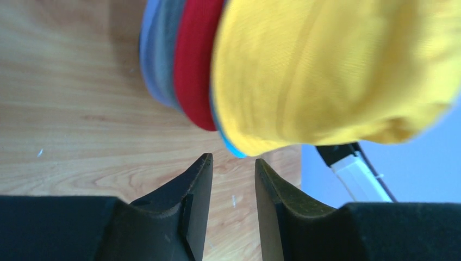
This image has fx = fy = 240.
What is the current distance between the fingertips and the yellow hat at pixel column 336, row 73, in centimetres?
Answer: 8.4 centimetres.
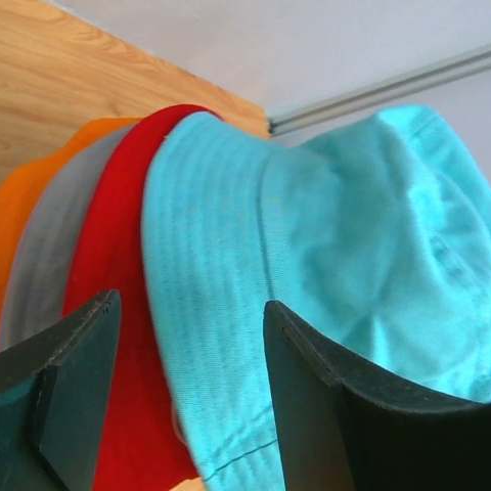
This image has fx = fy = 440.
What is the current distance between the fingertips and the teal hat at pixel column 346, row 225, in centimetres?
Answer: 8.3 centimetres.
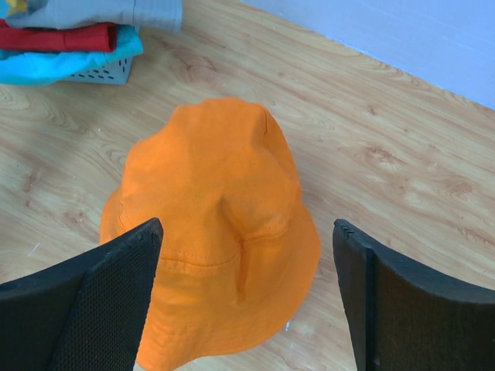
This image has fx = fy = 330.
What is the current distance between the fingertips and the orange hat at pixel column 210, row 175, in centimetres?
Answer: 7.0 centimetres.
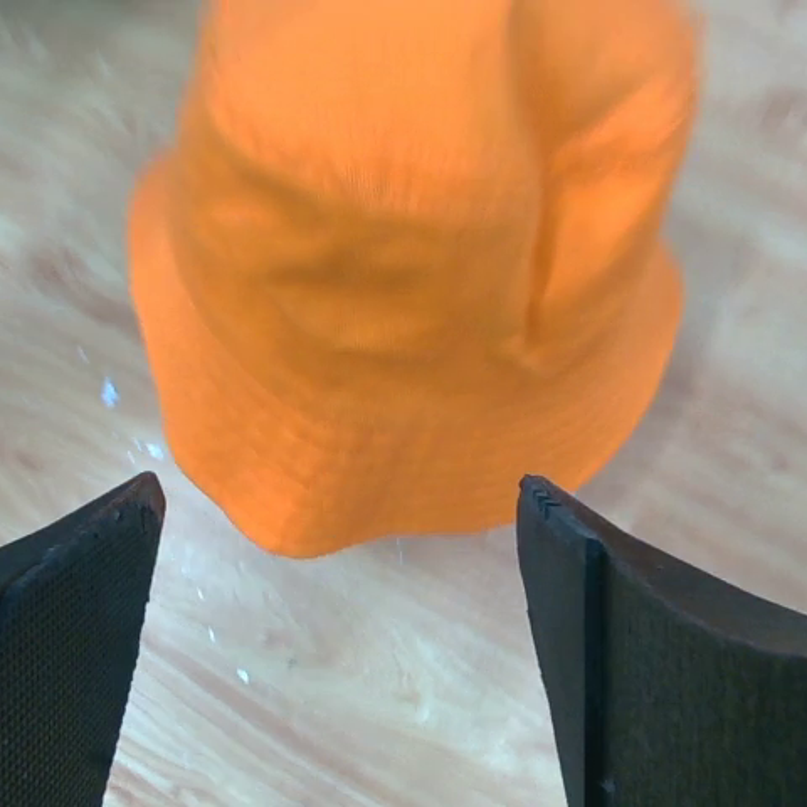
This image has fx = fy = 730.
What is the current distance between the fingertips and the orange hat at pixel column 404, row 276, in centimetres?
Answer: 5.5 centimetres.
